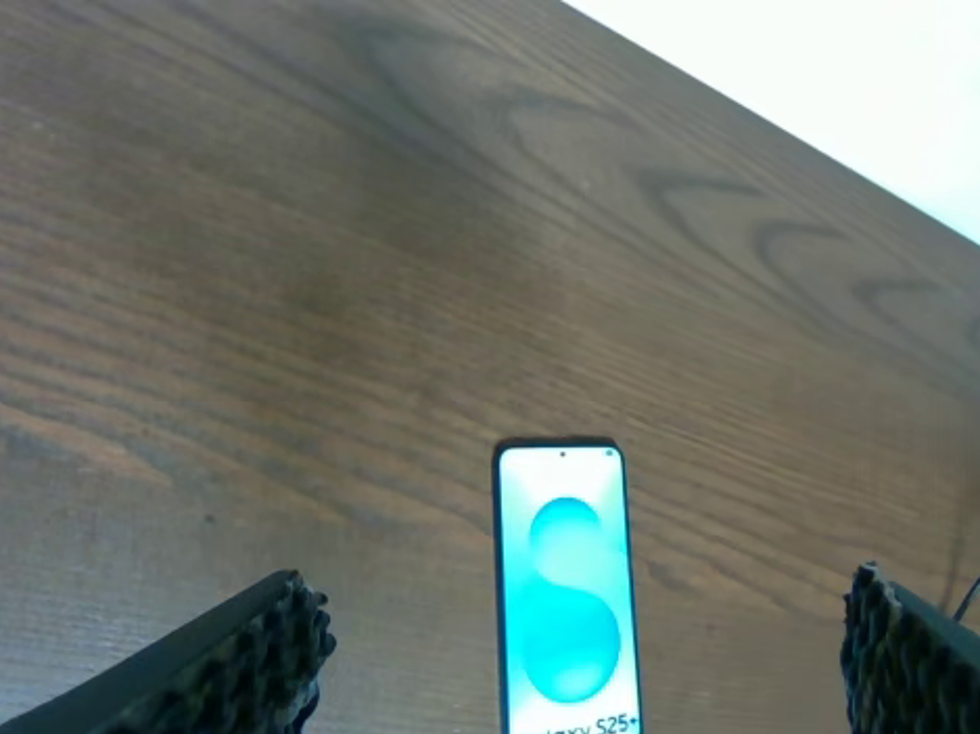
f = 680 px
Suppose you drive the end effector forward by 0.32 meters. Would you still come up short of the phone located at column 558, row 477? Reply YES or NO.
NO.

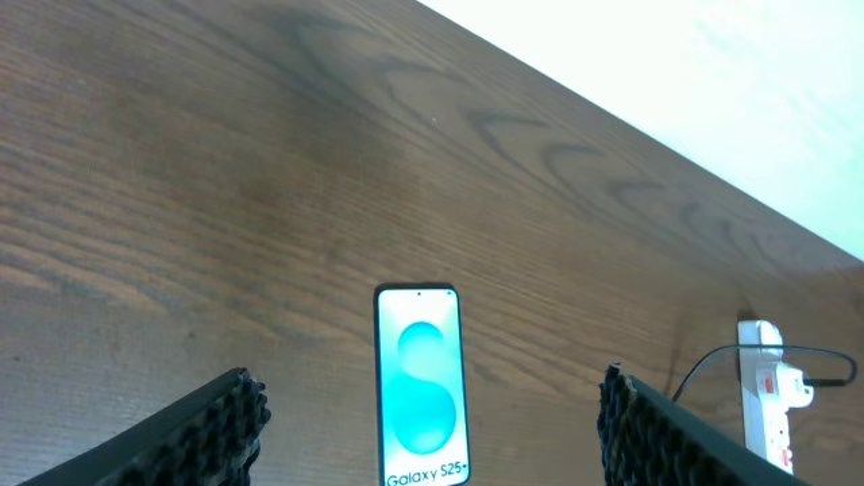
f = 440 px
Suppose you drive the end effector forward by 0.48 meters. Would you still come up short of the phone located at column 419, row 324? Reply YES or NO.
NO.

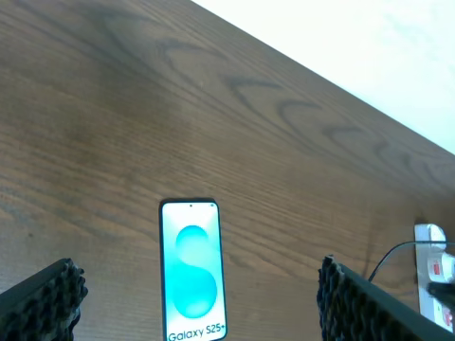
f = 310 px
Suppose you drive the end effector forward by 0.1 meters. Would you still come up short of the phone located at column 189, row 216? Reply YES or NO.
YES.

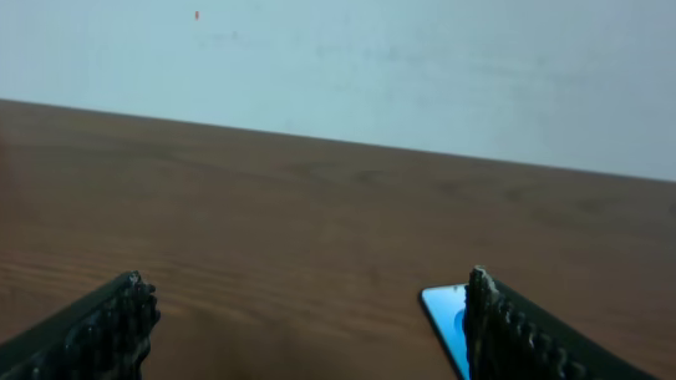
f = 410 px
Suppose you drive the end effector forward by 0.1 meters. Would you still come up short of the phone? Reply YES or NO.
YES.

